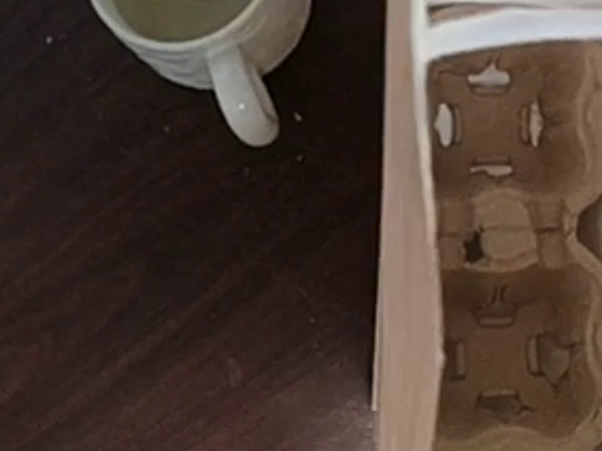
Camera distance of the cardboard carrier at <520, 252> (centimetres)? About 32.3 centimetres.
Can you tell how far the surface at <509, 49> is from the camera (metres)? About 0.351 metres.
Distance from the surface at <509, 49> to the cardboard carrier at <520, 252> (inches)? About 4.2 inches.
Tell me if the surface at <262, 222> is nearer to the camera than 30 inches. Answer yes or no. Yes.
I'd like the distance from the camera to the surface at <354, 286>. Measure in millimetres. About 374 millimetres.
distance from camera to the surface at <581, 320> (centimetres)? About 31.6 centimetres.
